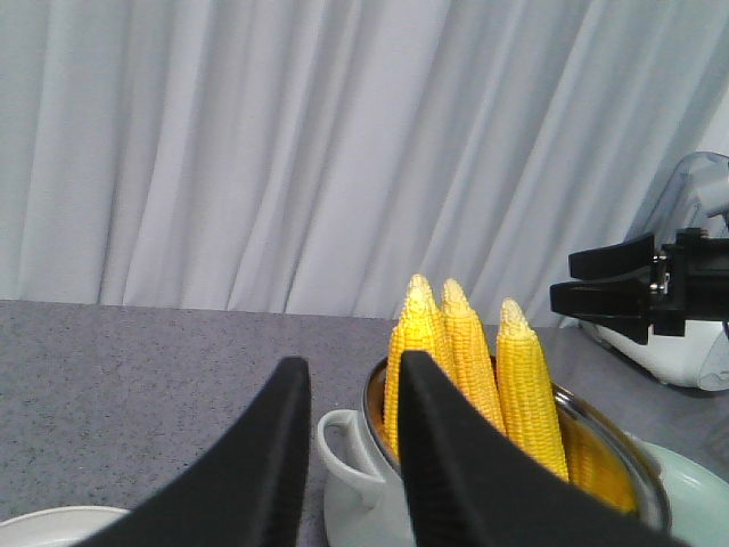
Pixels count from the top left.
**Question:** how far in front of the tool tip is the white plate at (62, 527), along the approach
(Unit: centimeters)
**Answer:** about 19.8 cm

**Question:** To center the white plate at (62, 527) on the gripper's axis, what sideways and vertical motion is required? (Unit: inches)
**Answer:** 7.8 in left, 9.9 in down

